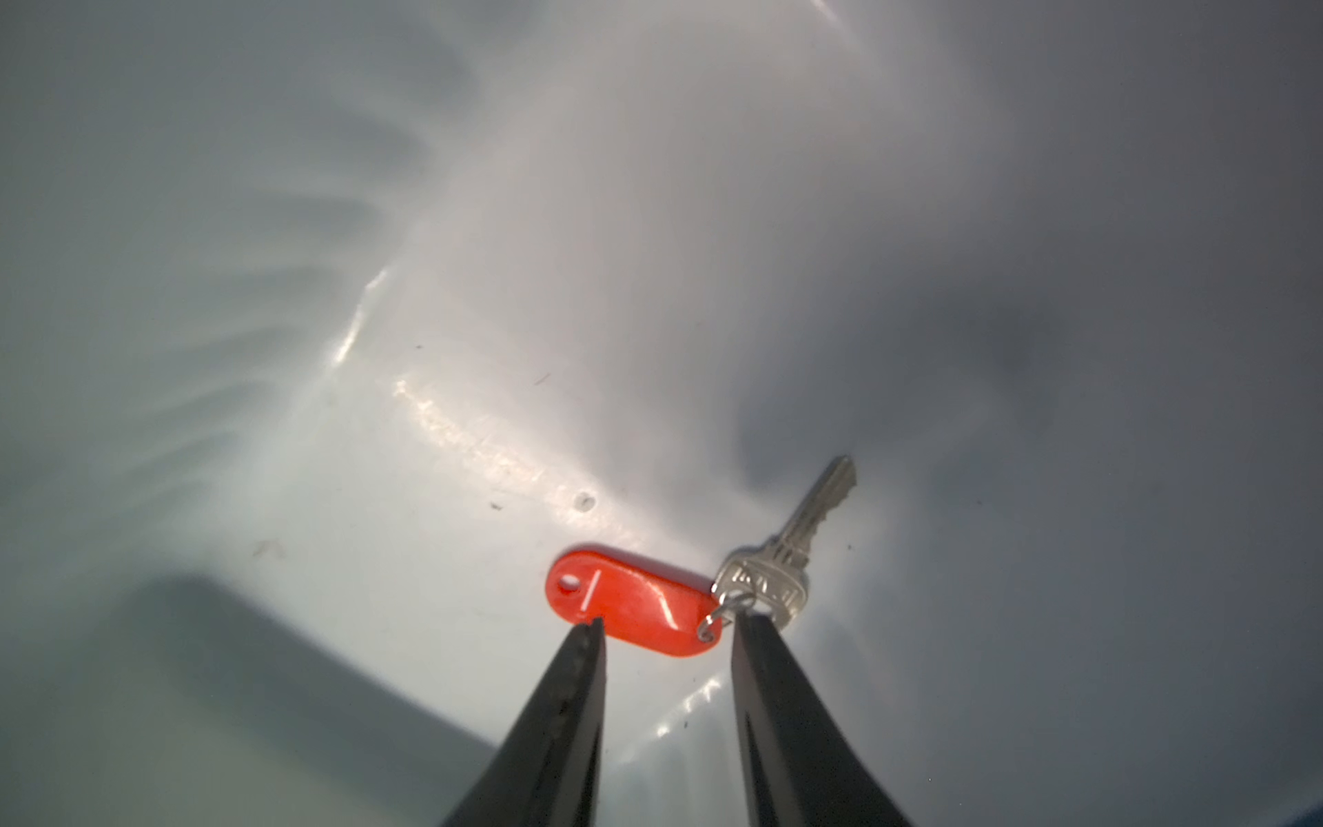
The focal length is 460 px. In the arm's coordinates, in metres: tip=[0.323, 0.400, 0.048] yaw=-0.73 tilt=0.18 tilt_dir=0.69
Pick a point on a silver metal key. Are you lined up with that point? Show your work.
Silver metal key: pixel (778, 575)
Where the gripper would land: (676, 569)
Offset right in the image ≈ 0.027 m
Offset up in the image ≈ -0.001 m
Image right, in the arm's axes = (cos(yaw), sin(yaw)) = (cos(-0.73), sin(-0.73)) = (0.745, -0.667)
Image up, in the arm's axes = (-sin(yaw), cos(yaw)) = (0.667, 0.745)
Move = offset right · image right + offset up · image up = 0.027 · (0.745, -0.667) + (-0.001) · (0.667, 0.745) = (0.019, -0.019) m
Target = tip + move = (0.323, 0.400) + (0.019, -0.019) = (0.342, 0.381) m
Distance to move = √(0.019² + (-0.019)²) = 0.027 m
Lined up (within 0.02 m)? 0.027 ≥ 0.02, so no
